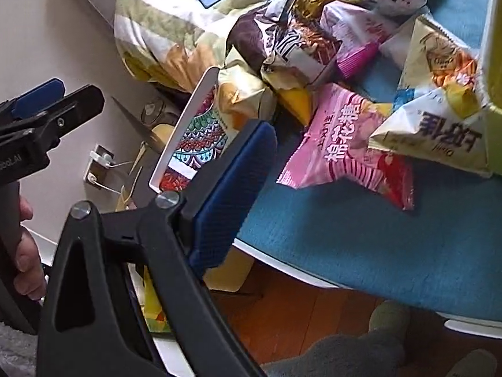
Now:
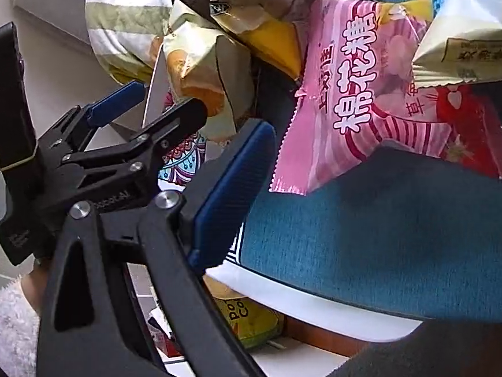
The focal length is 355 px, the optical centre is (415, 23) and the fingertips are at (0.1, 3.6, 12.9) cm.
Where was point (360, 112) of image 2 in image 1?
[339, 153]
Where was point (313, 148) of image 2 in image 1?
[308, 166]
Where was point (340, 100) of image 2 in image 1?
[330, 145]
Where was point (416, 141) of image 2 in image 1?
[365, 178]
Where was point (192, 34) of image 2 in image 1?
[241, 76]
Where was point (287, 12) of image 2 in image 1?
[309, 84]
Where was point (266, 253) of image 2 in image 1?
[255, 227]
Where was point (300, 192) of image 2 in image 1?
[294, 186]
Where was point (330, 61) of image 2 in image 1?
[329, 123]
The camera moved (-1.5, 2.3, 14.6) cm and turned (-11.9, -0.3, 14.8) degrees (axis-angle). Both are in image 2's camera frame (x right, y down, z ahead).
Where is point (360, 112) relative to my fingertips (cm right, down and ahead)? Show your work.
Same point in image 1: (339, 153)
Lens distortion: too large to triangulate
Depth by eye: about 15.5 cm
Right of the camera: about -2.5 cm
Down from the camera: about 4.0 cm
Offset = (right, down, depth) - fingertips = (-2.5, 4.0, 15.5) - (0.1, 3.6, 12.9) = (-2.6, 0.4, 2.6) cm
Between the fingers? no
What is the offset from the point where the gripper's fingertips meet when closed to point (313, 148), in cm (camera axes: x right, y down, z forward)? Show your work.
Same point in image 1: (308, 166)
Lens distortion: too large to triangulate
Depth by eye: about 16.6 cm
Right of the camera: about -5.1 cm
Down from the camera: about 6.3 cm
Offset = (right, down, depth) - fingertips = (-5.1, 6.3, 16.6) - (0.1, 3.6, 12.9) = (-5.2, 2.7, 3.7) cm
Between the fingers? no
